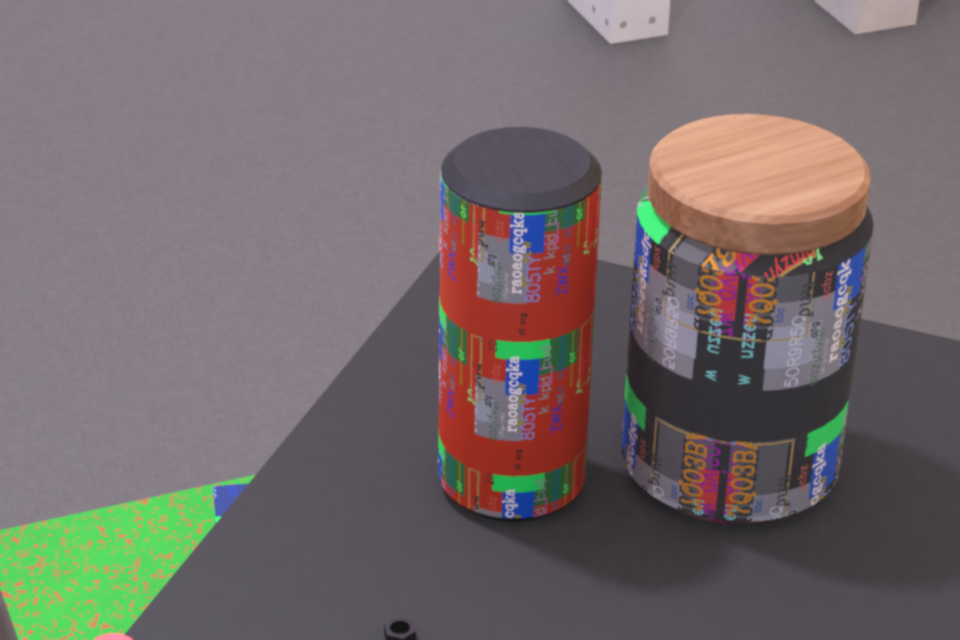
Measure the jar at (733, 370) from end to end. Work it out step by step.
Physical span ≈ 14.3 cm
Endpoints: (713, 521), (769, 116)
Span in the image = √((769 − 713)² + (521 − 116)²) = 409 px
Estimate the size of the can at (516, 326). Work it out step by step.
Physical span ≈ 13.9 cm
Endpoints: (510, 521), (523, 127)
Span in the image = √((523 − 510)² + (521 − 127)²) = 394 px
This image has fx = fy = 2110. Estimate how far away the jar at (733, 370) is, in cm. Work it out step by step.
Distance from the camera = focal length × physical span ÷ span in the image = 2110 × 14.3 ÷ 409 = 73.8 cm
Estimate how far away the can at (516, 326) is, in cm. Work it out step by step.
Distance from the camera = focal length × physical span ÷ span in the image = 2110 × 13.9 ÷ 394 = 74.4 cm
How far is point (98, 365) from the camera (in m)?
2.50
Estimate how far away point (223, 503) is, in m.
1.23
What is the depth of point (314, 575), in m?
0.72
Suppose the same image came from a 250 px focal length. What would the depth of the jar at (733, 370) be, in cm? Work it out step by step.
Distance from the camera = focal length × physical span ÷ span in the image = 250 × 14.3 ÷ 409 = 8.7 cm
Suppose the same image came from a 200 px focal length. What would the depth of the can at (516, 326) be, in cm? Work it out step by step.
Distance from the camera = focal length × physical span ÷ span in the image = 200 × 13.9 ÷ 394 = 7.1 cm
